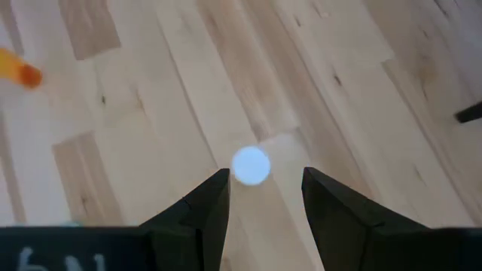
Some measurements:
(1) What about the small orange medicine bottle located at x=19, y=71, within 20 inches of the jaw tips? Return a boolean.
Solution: True
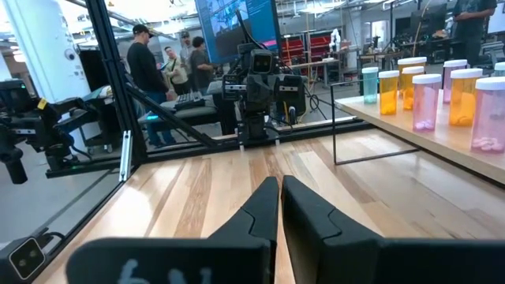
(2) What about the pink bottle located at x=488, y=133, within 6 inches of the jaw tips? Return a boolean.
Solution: False
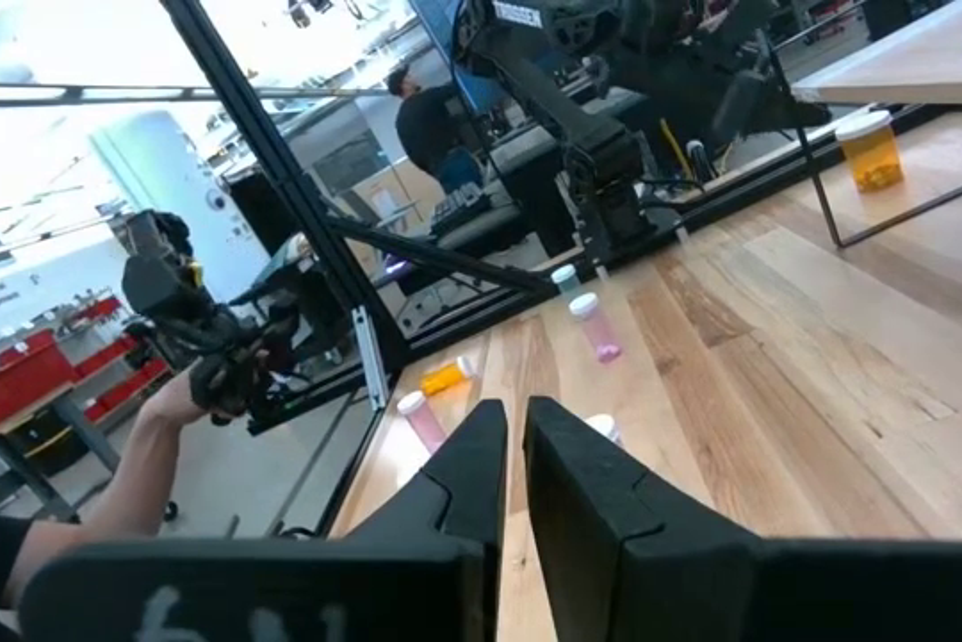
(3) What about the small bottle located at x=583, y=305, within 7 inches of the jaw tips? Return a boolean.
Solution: False
